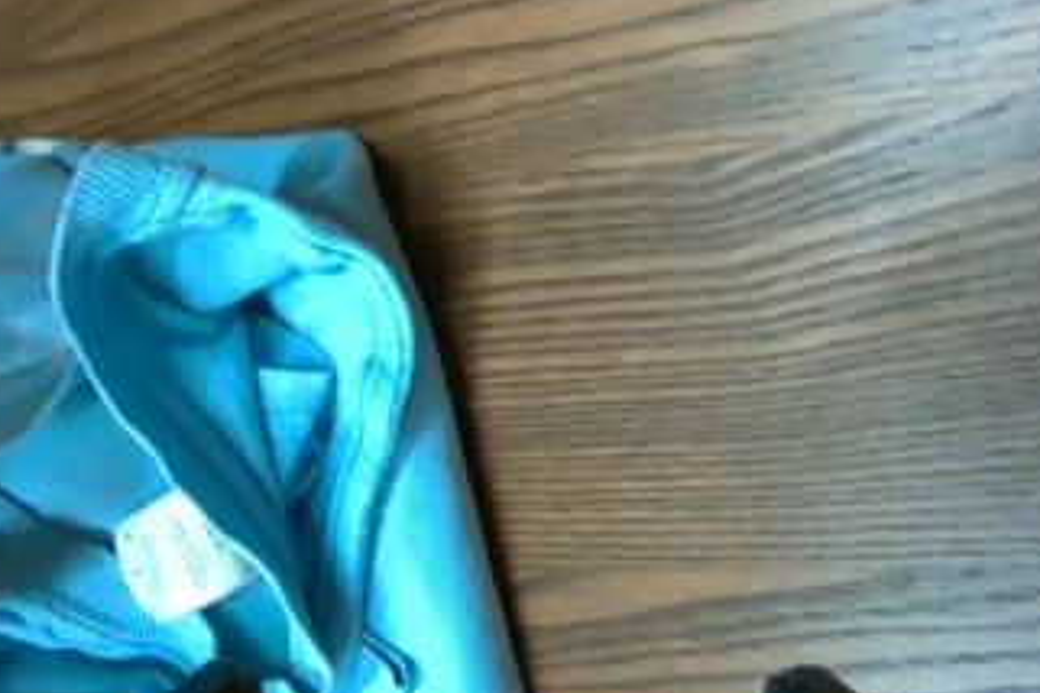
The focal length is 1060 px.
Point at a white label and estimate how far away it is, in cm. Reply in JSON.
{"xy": [183, 565], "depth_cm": 24.0}
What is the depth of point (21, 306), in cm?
25.7
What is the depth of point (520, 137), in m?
0.23
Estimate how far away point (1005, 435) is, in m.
0.20
